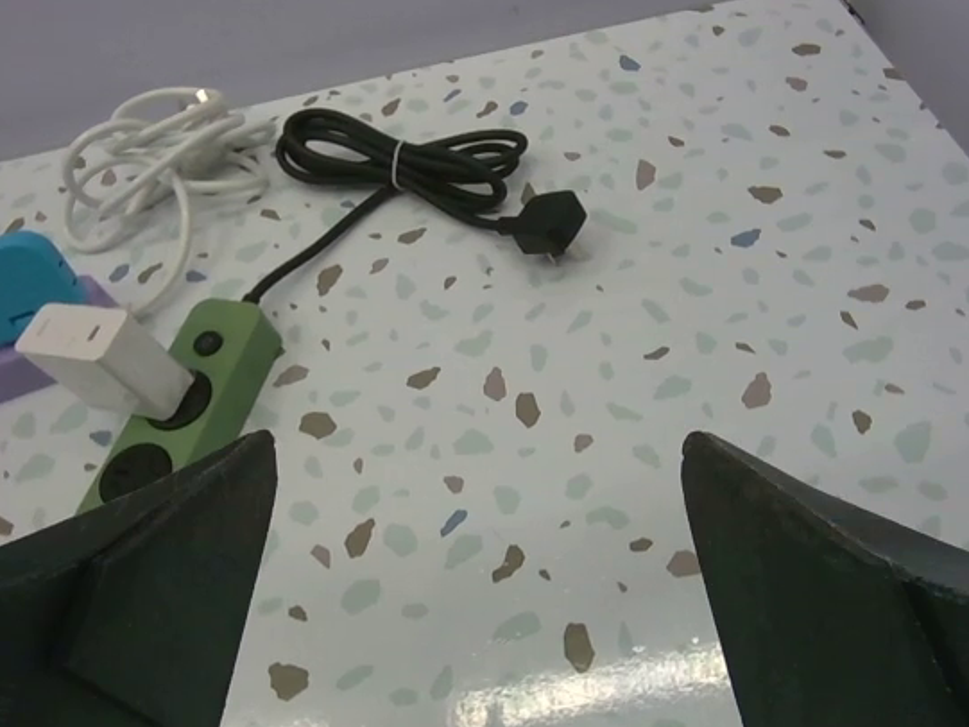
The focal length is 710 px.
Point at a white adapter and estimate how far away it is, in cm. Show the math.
Pixel: (99, 357)
Endpoints: (41, 310), (176, 408)
Apparent span = √((176 − 41)² + (408 − 310)²) = 167 px
Physical span ≈ 7.7 cm
Depth = focal length × physical span / apparent span = 710 × 7.7 / 167 = 32.7 cm
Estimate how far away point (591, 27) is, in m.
0.55
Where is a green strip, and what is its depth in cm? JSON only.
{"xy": [185, 398], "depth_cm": 36.1}
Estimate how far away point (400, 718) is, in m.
0.29
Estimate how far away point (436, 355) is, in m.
0.39
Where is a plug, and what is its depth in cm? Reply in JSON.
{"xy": [545, 221], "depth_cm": 38.6}
